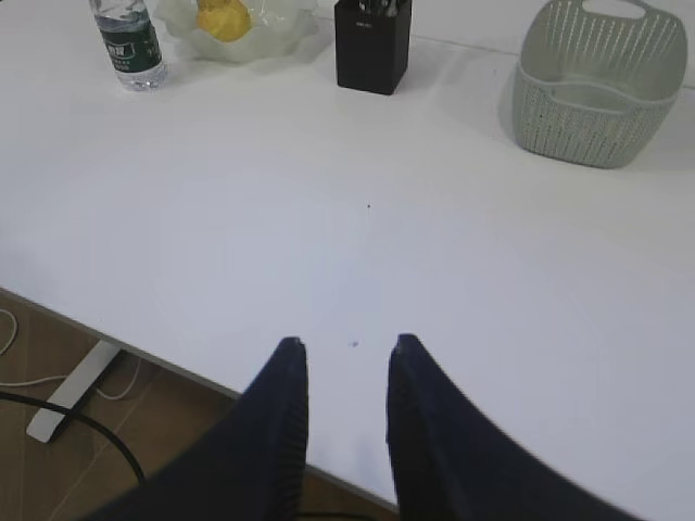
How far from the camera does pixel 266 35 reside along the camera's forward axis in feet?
2.457

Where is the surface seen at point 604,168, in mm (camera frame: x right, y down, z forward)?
(264, -73, 556)

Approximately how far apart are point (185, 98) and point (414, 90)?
0.942ft

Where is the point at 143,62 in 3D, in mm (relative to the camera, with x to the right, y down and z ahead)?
(-252, -218, 658)

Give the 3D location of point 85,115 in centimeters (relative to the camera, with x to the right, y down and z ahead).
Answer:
(-32.0, -15.0, 65.1)

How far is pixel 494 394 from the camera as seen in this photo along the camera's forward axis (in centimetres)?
39.2

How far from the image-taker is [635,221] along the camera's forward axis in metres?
0.505

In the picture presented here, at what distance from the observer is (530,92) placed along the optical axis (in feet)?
1.705

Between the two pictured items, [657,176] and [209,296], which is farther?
[657,176]

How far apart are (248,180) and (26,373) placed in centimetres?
102.1

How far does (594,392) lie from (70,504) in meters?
1.087

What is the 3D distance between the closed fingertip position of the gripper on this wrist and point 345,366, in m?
0.300

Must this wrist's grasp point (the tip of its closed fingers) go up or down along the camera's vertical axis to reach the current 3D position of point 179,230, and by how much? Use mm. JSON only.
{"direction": "up", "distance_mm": 34}

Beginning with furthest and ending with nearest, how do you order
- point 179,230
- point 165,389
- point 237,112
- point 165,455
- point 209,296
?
1. point 165,389
2. point 165,455
3. point 237,112
4. point 179,230
5. point 209,296

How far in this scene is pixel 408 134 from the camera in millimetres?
609

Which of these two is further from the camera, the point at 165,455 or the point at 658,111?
the point at 165,455

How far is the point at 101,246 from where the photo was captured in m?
0.505

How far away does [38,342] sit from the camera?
1.310 m

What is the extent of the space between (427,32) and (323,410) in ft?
1.923

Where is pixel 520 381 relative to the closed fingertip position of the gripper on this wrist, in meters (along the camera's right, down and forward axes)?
(0.128, 0.080, 0.277)

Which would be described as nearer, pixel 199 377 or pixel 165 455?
pixel 199 377

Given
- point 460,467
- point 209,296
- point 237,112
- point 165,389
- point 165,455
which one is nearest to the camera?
point 460,467

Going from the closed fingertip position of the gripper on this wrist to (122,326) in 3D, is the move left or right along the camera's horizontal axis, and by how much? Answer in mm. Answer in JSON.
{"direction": "left", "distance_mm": 187}

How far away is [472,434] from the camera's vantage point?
79 millimetres

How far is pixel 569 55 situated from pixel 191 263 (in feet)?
1.685

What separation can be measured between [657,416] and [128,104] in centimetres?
63.8

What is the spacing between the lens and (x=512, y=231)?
50.1cm
